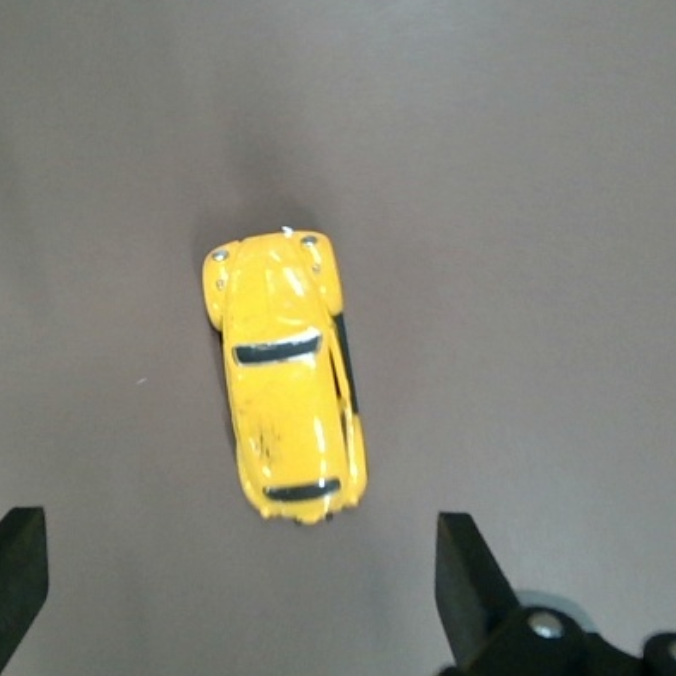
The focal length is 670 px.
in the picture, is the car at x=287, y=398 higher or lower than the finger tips Higher
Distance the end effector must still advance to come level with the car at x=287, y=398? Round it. Around 5 centimetres
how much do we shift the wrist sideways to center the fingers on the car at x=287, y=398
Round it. Right: 1 centimetre
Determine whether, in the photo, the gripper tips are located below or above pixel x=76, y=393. Below
